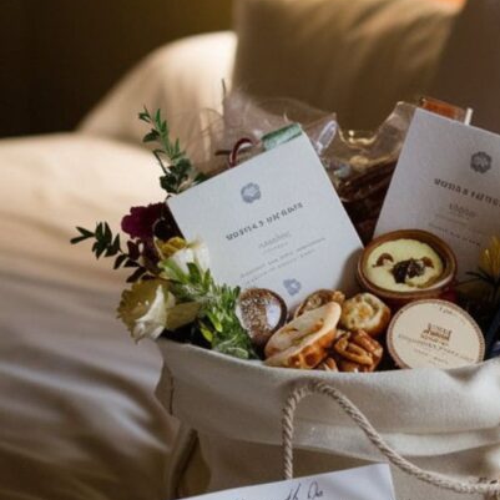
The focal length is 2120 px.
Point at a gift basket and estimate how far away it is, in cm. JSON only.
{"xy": [407, 329], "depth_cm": 139.6}
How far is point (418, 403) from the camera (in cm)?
133.4
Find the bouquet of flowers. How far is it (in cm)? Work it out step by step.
Location: (168, 262)
Edges: (141, 114), (195, 342)
Size in the image = sqrt((195 - 141)**2 + (342 - 114)**2) = 234 px
Physical size ~ 15.4 cm
Depth = focal length * physical size / size in the image = 2120 * 15.4 / 234 = 139.5 cm
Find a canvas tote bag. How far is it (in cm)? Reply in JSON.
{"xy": [422, 437], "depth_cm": 135.7}
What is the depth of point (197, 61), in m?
2.959
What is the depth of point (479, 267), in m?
1.480
